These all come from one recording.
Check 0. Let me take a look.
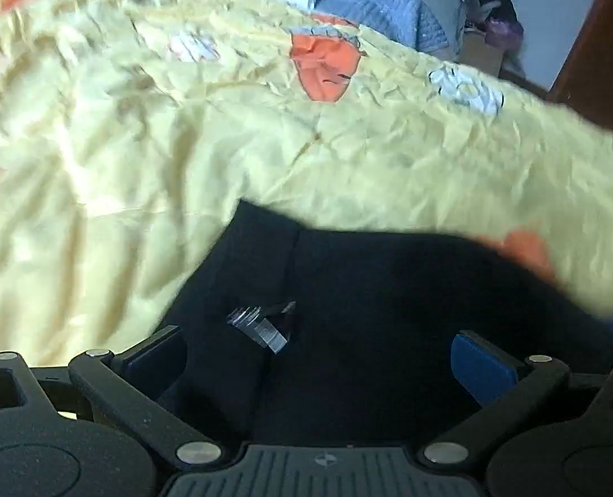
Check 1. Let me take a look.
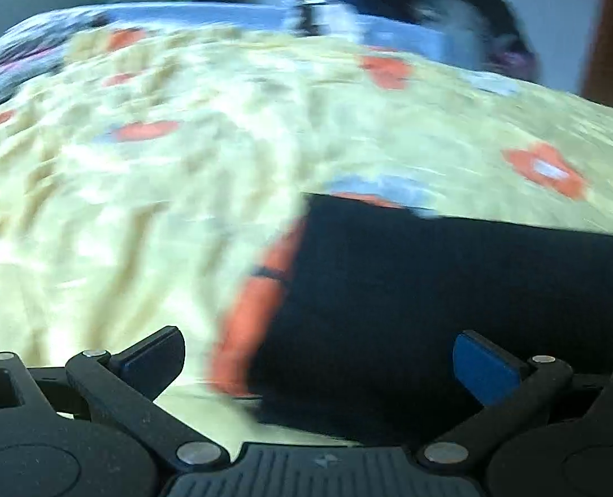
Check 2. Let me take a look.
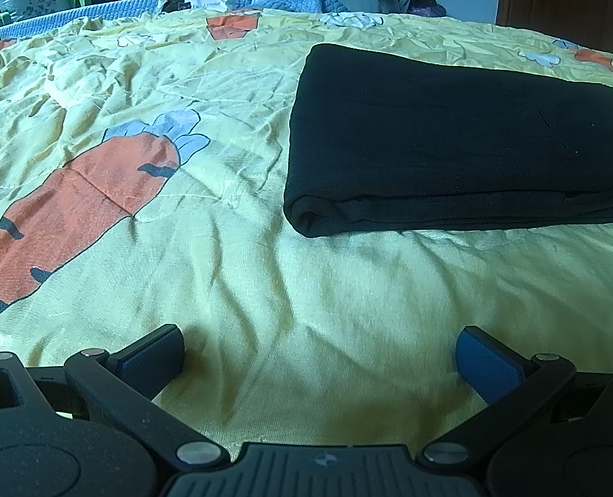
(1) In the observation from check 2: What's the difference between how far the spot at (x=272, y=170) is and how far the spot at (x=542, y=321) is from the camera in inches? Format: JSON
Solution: {"answer_in": 3.4}
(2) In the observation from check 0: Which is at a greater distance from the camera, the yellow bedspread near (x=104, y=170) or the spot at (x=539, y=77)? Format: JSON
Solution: {"answer": "spot at (x=539, y=77)"}
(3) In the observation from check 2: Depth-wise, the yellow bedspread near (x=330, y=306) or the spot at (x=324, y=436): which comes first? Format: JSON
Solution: {"answer": "spot at (x=324, y=436)"}
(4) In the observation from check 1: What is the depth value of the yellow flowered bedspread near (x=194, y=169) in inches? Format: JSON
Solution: {"answer_in": 13.4}
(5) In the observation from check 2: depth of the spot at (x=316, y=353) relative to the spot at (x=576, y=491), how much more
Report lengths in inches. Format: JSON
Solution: {"answer_in": 3.9}
